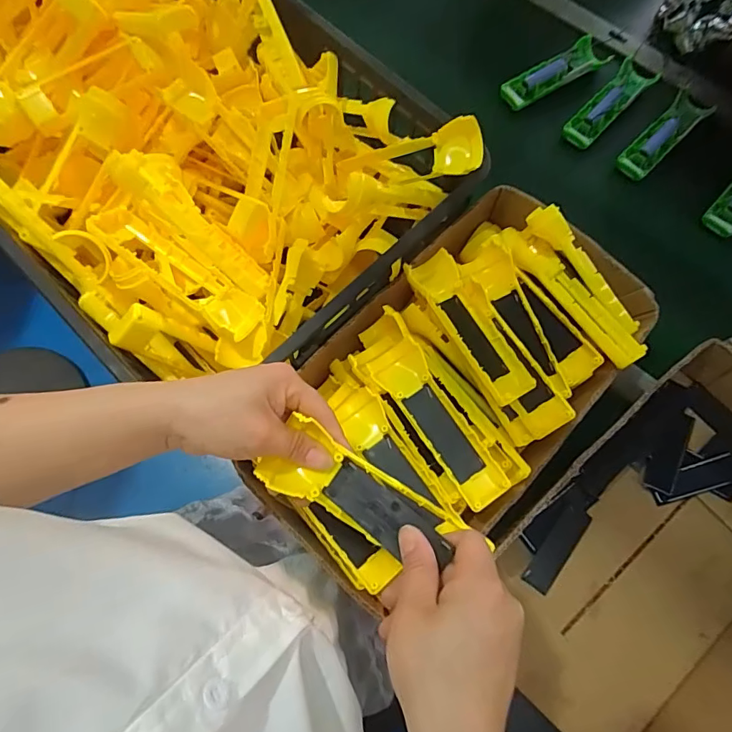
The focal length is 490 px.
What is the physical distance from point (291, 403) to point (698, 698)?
472 mm

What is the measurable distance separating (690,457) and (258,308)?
0.48 meters

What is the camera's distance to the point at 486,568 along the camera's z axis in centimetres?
26.2

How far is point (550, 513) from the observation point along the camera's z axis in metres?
0.52

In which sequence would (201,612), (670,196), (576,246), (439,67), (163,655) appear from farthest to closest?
(439,67), (670,196), (576,246), (201,612), (163,655)

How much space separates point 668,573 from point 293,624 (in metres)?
0.43

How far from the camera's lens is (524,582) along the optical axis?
0.49 metres

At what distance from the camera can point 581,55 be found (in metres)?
0.71

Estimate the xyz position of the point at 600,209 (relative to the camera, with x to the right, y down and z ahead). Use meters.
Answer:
(0.331, -0.221, 0.697)

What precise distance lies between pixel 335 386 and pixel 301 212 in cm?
19.5

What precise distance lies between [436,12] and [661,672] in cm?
98.8

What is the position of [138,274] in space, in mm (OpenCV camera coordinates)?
(-191, -77, 413)

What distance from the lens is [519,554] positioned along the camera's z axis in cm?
50.6

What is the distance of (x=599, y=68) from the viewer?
728 millimetres

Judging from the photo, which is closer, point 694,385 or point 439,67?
point 694,385

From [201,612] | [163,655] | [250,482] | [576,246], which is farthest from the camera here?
[576,246]

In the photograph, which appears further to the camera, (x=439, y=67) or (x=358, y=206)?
(x=439, y=67)

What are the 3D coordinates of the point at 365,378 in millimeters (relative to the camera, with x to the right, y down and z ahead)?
(-1, 11, 456)

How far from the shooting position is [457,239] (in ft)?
1.91

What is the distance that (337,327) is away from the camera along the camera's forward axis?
496mm

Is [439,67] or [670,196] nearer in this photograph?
[670,196]

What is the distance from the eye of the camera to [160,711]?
192mm

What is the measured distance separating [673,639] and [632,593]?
0.05m
